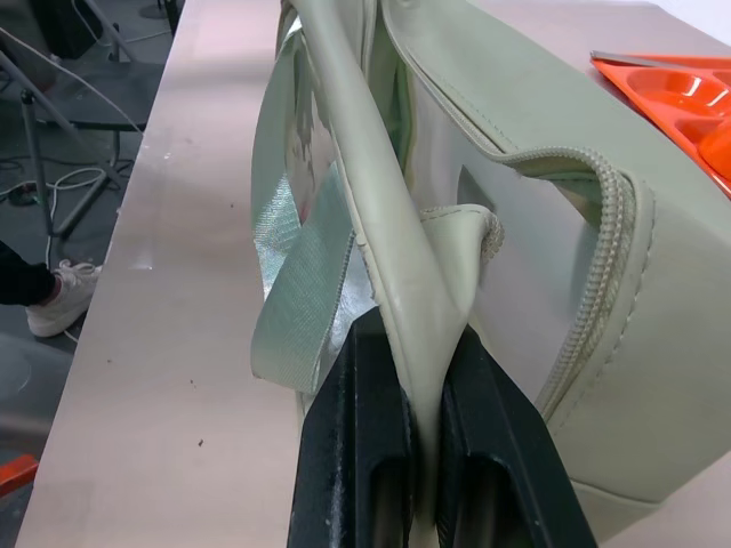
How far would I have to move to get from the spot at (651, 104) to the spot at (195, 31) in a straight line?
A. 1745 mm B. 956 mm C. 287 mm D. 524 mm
D.
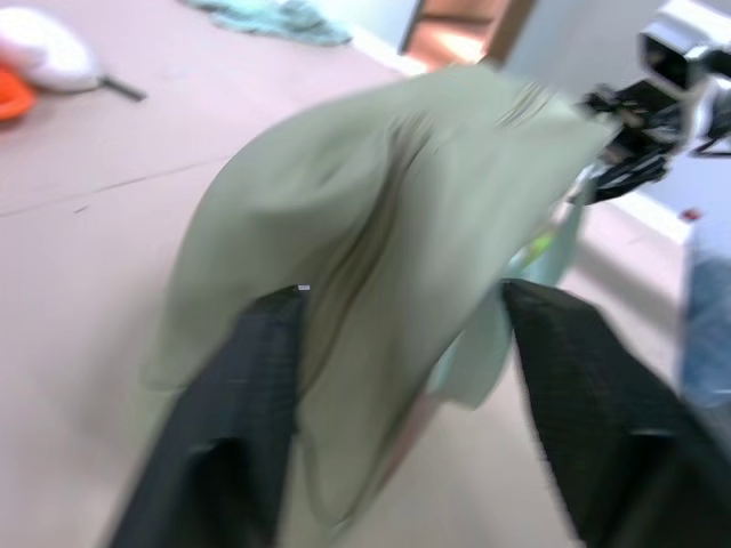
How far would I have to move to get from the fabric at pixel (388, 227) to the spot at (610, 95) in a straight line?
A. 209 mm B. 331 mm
B.
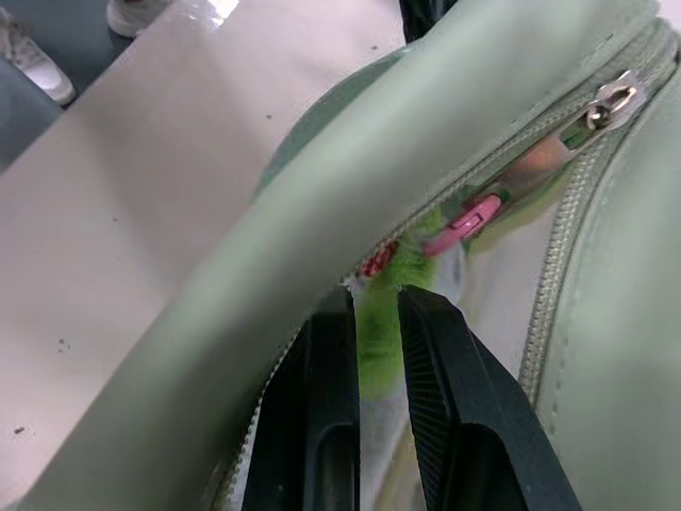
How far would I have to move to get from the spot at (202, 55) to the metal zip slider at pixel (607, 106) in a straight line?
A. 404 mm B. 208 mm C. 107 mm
B.
